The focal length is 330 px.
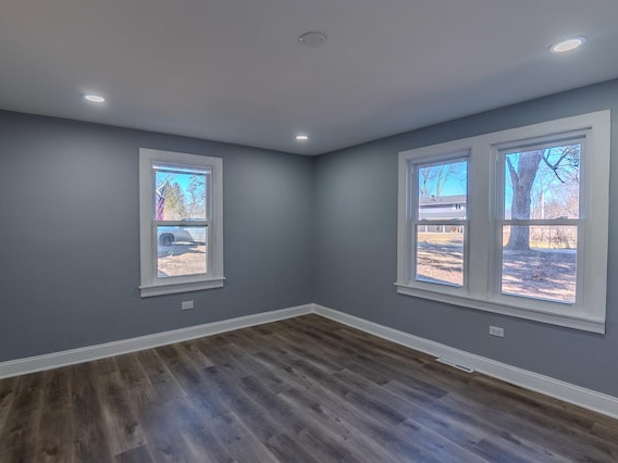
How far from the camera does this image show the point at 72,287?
136 inches

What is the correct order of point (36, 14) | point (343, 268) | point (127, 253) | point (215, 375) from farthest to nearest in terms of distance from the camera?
point (343, 268) > point (127, 253) > point (215, 375) > point (36, 14)

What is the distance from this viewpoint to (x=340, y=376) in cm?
317

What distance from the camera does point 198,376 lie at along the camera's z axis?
10.4ft

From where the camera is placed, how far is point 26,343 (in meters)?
3.25

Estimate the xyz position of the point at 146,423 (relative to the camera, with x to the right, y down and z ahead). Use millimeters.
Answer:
(-1192, 1406, 2419)

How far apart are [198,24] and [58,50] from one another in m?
1.00

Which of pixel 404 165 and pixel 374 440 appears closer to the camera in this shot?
pixel 374 440

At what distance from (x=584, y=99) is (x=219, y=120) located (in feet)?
10.6

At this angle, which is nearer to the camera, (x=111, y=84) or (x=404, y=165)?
(x=111, y=84)

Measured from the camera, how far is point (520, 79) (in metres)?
2.52

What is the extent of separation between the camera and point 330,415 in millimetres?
2520

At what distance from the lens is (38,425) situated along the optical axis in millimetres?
2391

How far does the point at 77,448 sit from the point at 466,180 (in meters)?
3.96

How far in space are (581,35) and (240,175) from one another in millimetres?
3706

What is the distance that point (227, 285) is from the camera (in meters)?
4.51

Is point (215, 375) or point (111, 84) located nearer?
point (111, 84)

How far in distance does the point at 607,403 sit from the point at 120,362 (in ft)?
14.3

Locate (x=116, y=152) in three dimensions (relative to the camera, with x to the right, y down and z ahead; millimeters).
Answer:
(-2141, -879, 3682)

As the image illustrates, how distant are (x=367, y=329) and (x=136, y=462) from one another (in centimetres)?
304

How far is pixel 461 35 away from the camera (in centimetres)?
193

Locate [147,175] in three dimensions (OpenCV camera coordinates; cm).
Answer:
(-189, -65, 385)

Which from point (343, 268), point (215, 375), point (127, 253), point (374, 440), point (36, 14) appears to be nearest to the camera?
point (36, 14)
